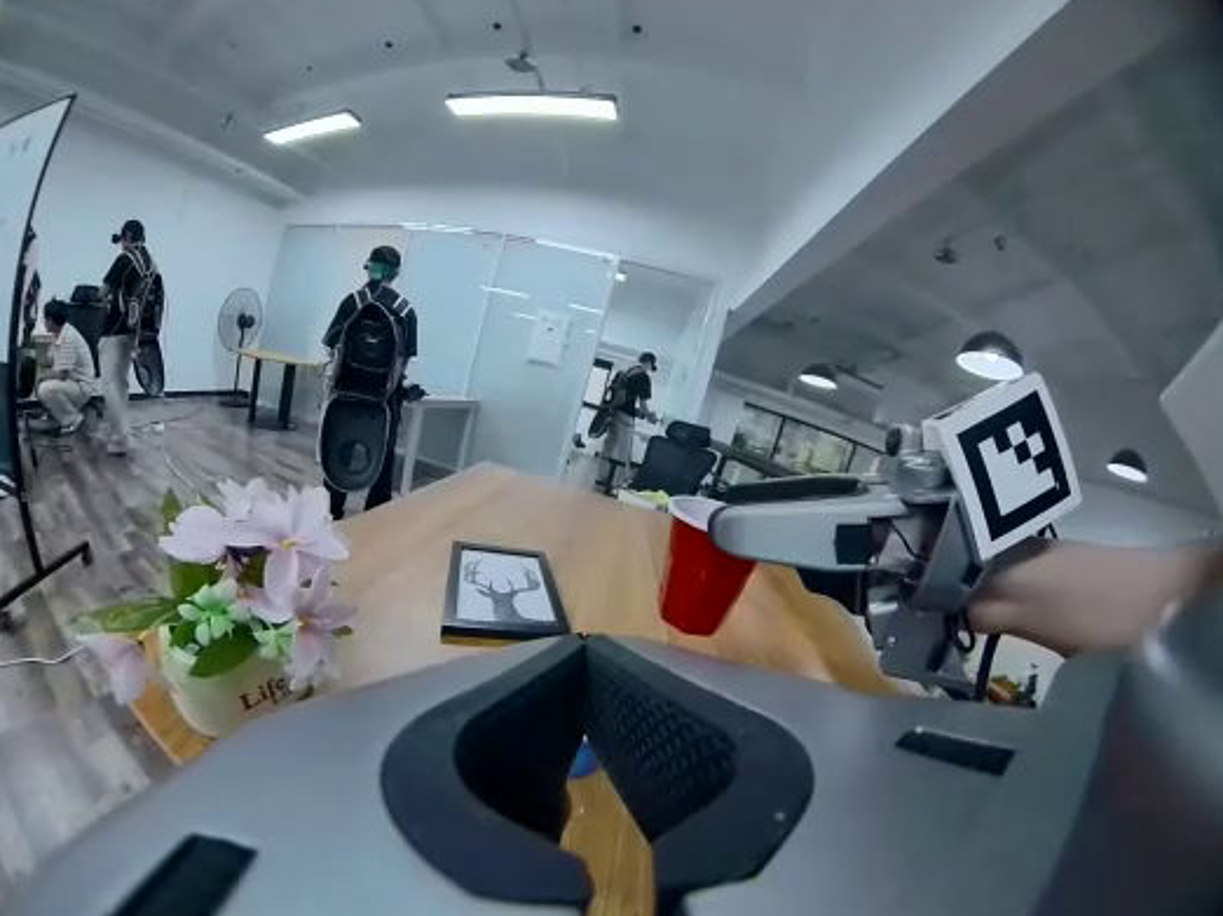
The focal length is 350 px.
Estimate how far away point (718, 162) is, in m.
2.661
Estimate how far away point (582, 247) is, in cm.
310.3
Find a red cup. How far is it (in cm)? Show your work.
Location: (708, 572)
Edges: (668, 561), (750, 571)
Span in the image = √((750 - 668)² + (571 - 561)²) = 83 px
Physical span ≈ 5.3 cm
Distance from the camera = focal length × physical span / span in the image = 350 × 5.3 / 83 = 22.3 cm
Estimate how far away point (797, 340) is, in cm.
509.0
